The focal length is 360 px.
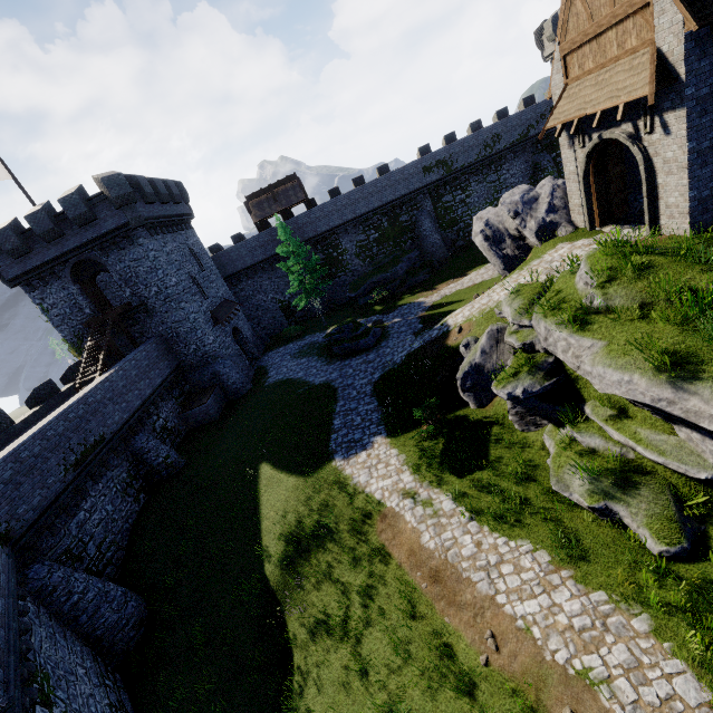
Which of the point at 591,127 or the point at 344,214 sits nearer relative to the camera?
the point at 591,127

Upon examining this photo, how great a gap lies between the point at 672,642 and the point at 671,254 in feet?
28.0

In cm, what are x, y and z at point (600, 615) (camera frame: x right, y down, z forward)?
(534, 565, 782)

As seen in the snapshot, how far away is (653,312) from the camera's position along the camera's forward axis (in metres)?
8.29

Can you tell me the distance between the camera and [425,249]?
1533 inches

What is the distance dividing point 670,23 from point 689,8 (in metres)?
0.51

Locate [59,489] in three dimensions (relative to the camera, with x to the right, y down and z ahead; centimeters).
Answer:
(-1283, 573, 1545)

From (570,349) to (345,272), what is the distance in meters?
32.7

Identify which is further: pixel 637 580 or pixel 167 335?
pixel 167 335

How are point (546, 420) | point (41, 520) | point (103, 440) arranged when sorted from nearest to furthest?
point (546, 420) → point (41, 520) → point (103, 440)

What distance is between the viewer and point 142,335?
89.0 ft

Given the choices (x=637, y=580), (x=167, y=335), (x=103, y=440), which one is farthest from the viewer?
(x=167, y=335)

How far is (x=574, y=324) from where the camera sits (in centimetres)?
986

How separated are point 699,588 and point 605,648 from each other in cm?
239

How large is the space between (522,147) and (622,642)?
4162cm

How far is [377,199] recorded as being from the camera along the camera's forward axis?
122ft

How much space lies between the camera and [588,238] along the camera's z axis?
16.2 m

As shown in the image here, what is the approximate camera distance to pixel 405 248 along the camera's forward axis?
39819mm

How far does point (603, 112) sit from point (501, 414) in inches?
453

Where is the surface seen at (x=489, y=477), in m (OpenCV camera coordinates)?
(4.48, 4.05, 12.05)

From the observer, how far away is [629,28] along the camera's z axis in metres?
11.4

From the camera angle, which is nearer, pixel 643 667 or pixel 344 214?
pixel 643 667

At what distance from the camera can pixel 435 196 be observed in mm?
37965
